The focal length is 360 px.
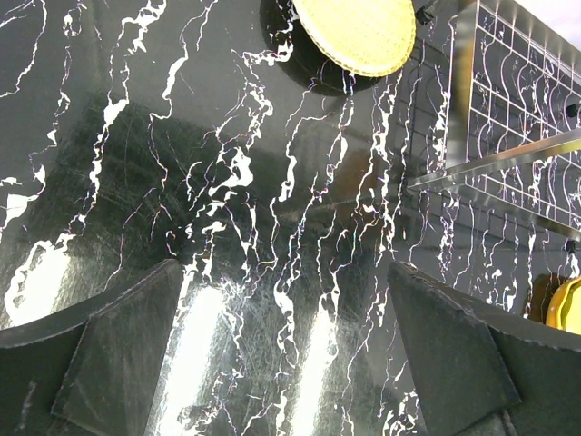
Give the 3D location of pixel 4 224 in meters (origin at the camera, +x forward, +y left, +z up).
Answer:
(0.270, 0.221, -0.003)

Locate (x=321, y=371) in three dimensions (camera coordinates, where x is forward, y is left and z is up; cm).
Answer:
(37.5, -3.2, -15.9)

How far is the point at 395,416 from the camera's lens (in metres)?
0.410

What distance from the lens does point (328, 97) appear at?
41.3cm

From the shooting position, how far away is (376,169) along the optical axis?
434mm

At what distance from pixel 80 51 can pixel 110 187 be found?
12.2 centimetres

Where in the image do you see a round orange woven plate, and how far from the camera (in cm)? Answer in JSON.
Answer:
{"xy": [356, 32], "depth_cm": 41.4}

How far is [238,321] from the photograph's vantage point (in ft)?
1.121

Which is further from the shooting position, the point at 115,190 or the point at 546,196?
the point at 546,196

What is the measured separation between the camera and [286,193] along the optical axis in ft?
1.237

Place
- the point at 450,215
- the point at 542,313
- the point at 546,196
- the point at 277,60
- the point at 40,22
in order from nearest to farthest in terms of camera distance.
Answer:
the point at 40,22 → the point at 277,60 → the point at 450,215 → the point at 542,313 → the point at 546,196

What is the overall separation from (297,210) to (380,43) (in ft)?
0.761

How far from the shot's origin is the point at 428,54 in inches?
19.52

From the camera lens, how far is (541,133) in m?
0.598

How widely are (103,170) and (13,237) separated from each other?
0.275 feet

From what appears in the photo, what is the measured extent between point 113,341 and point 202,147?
277 mm

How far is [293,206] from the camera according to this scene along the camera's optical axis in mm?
379

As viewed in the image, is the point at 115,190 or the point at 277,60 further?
the point at 277,60
